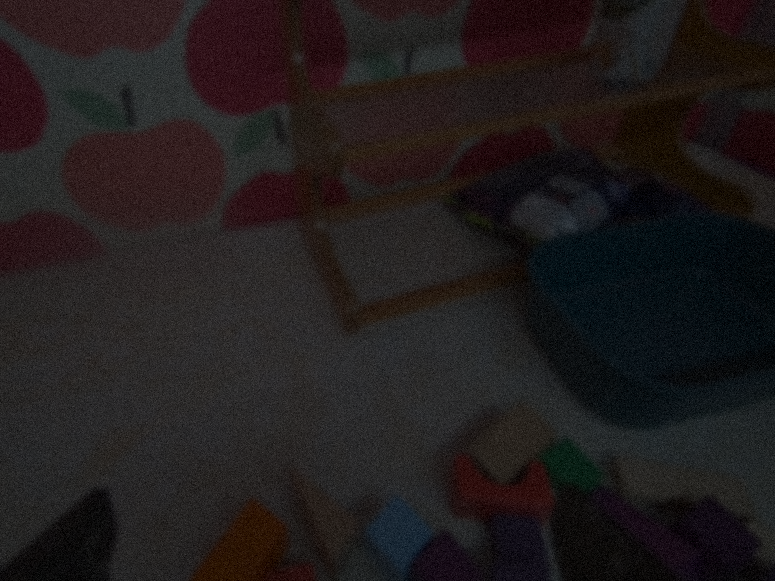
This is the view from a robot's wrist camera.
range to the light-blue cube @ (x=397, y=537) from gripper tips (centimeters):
19.3
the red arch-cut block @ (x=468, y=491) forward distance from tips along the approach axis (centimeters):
12.0
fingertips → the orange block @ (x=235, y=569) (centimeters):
19.6
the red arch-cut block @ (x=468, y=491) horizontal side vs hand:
right
